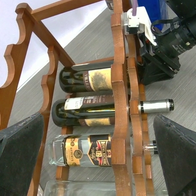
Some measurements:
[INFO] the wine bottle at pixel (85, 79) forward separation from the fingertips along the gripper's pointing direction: 0.248 metres.
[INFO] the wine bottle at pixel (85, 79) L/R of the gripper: Left.
